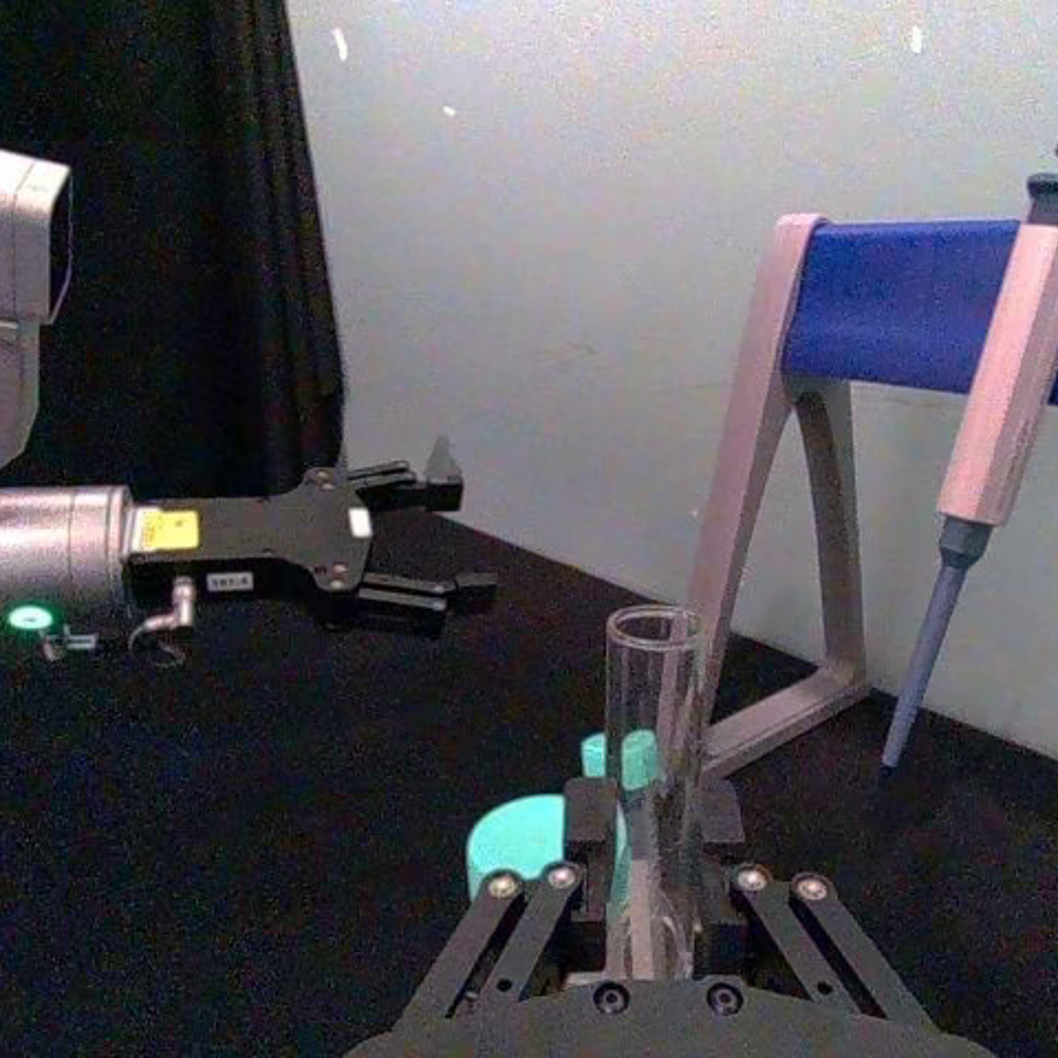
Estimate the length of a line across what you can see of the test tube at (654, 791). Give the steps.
Actual span ≈ 1.3 cm
Opposite edges: (616, 791), (697, 791)
Span in pixels = 697 - 616 = 81 px
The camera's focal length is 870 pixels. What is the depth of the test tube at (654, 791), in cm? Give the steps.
Depth = focal length × actual span / span in pixels = 870 × 1.3 / 81 = 14.0 cm
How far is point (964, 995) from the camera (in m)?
0.310
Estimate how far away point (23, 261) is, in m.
0.263
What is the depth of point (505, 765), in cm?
44.8
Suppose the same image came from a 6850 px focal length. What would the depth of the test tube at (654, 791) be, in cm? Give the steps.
Depth = focal length × actual span / span in pixels = 6850 × 1.3 / 81 = 109.9 cm
